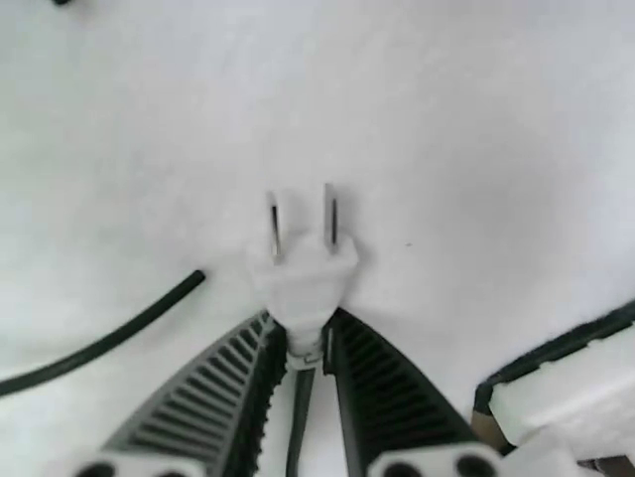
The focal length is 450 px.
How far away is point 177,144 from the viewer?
0.094 metres

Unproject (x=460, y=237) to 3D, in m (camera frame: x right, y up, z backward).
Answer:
(0.039, -0.001, -0.117)

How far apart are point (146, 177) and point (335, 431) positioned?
0.108 metres

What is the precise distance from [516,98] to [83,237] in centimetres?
10.1

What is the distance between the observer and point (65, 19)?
3.14 inches

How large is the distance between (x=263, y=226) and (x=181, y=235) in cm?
1.9

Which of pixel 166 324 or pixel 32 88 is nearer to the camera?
pixel 32 88

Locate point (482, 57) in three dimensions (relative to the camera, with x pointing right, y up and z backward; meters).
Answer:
(0.035, 0.036, -0.092)

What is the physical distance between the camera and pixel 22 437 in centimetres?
13.8

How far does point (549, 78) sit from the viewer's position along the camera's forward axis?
0.315 feet

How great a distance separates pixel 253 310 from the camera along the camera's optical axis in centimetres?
12.2

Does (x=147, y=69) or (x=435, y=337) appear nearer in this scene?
(x=147, y=69)

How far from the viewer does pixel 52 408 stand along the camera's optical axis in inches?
5.25

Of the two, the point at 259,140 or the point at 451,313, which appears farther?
the point at 451,313

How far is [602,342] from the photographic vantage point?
134mm

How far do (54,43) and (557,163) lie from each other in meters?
0.110

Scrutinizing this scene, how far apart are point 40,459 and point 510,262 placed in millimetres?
158

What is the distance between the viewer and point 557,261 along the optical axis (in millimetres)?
126

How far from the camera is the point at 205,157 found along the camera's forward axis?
0.097 meters

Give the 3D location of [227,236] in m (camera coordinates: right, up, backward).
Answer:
(-0.020, 0.000, -0.108)

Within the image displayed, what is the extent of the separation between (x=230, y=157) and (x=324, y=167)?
2.1cm
